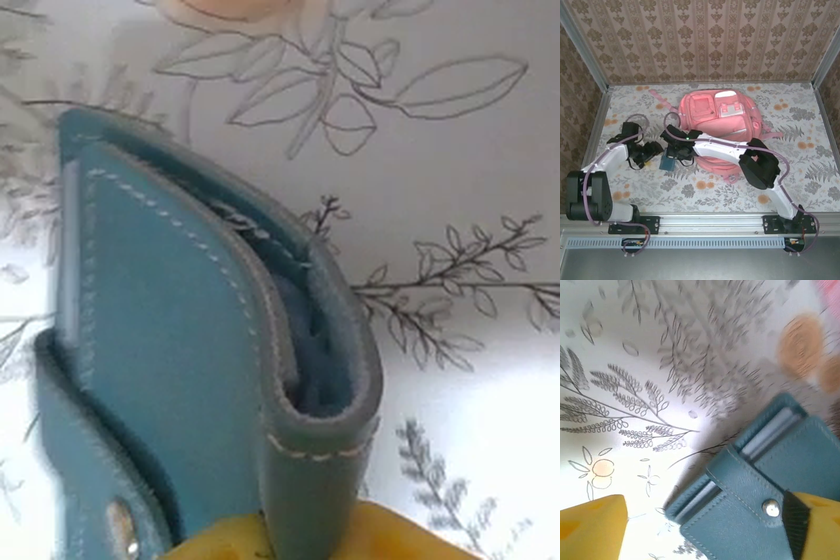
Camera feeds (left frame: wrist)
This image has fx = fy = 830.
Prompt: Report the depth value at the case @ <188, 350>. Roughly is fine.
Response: The depth of the case @ <188, 350> is 103 mm.

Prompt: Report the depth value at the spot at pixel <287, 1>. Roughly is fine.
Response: The depth of the spot at pixel <287, 1> is 134 mm.

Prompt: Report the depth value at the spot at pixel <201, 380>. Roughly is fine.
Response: The depth of the spot at pixel <201, 380> is 101 mm.

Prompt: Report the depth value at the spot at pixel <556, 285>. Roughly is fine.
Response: The depth of the spot at pixel <556, 285> is 126 mm.

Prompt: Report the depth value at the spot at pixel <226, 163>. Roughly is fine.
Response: The depth of the spot at pixel <226, 163> is 144 mm.

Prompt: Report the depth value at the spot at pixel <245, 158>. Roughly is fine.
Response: The depth of the spot at pixel <245, 158> is 143 mm.

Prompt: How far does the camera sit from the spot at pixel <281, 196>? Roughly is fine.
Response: The distance between the lens and the spot at pixel <281, 196> is 141 mm.

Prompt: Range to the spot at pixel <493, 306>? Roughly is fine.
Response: From the lens, the spot at pixel <493, 306> is about 131 mm away.

